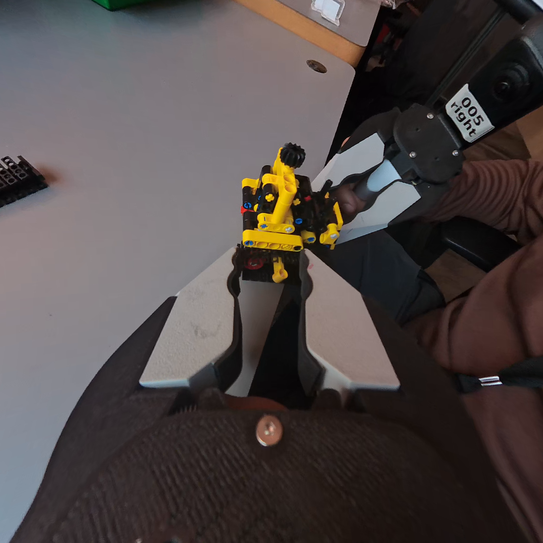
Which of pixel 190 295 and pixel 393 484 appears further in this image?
pixel 190 295

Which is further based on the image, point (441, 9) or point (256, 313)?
point (441, 9)

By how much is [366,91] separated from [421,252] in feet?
2.146

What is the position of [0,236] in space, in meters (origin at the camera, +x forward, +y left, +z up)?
(0.136, 0.162, 0.021)

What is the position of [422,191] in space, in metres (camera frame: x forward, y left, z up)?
(0.200, -0.132, 0.070)

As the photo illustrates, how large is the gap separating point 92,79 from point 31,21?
98 millimetres

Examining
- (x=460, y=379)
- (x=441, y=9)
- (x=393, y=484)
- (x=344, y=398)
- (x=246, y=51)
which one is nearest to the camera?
(x=393, y=484)

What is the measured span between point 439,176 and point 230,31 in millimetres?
365

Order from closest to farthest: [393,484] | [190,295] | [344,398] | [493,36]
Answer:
[393,484] < [344,398] < [190,295] < [493,36]

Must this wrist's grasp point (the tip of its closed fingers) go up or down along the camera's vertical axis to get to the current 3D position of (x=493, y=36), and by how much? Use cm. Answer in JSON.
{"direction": "up", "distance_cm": 73.0}

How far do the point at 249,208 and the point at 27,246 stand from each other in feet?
0.446

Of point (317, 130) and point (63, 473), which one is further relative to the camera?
point (317, 130)

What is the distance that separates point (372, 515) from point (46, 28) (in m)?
0.417

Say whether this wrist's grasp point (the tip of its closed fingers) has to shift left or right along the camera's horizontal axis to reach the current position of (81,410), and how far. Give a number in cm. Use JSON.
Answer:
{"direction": "left", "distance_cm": 4.7}

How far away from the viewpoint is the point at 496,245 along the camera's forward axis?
0.356 m

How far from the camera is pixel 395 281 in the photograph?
1.251 feet

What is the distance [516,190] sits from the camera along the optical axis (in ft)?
1.000

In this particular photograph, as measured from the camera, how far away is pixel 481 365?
228mm

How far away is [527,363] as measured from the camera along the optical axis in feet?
0.645

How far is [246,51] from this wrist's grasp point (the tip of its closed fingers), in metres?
0.343

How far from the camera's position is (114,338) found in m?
0.130

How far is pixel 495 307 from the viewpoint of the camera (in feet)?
0.804

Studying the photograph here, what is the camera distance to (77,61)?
21.9 centimetres

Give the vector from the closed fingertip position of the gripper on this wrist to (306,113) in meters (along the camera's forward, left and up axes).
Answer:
(0.141, -0.045, 0.188)

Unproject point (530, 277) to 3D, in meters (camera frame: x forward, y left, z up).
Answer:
(0.229, -0.261, -0.006)

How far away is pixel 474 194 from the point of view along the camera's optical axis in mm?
312

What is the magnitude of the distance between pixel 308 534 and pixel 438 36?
129.0 cm
